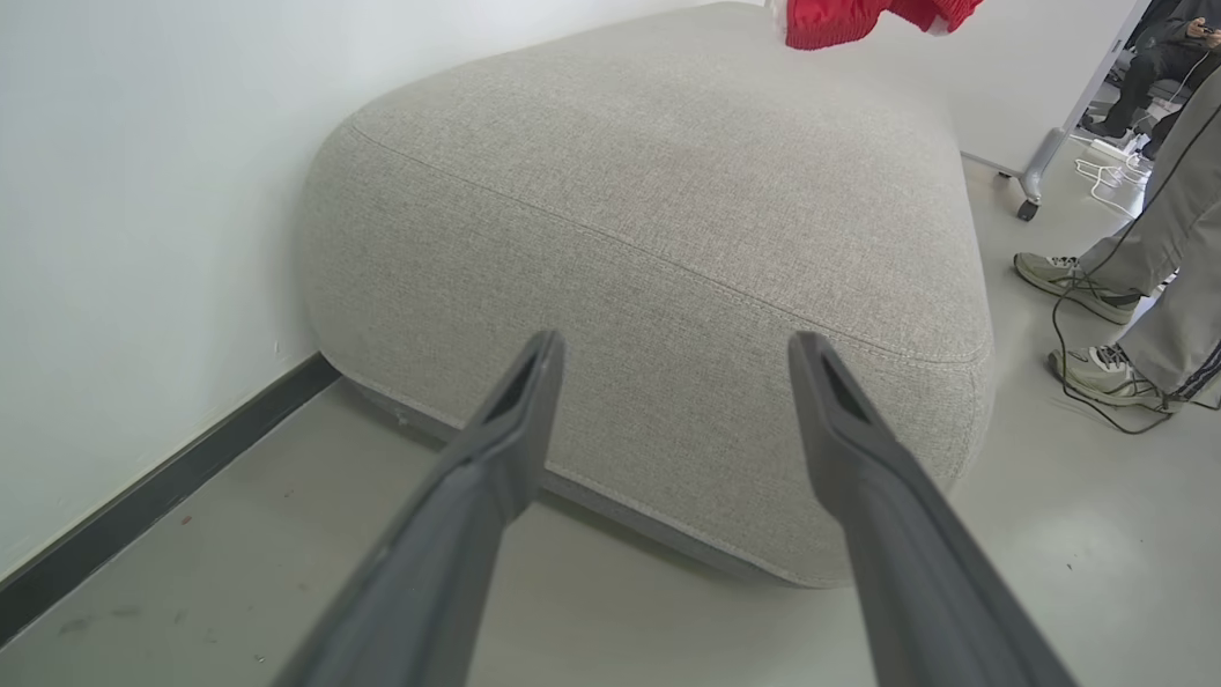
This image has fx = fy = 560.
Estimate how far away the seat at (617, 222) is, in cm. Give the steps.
True span ≈ 51.3 cm
Opposite edges: (365, 105), (993, 398)
Apparent span = √((993 - 365)² + (398 - 105)²) = 693 px
Distance from the camera = focal length × true span / apparent span = 560 × 51.3 / 693 = 41.5 cm
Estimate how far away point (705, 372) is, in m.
0.378
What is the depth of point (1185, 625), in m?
0.657
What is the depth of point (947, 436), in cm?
37.6
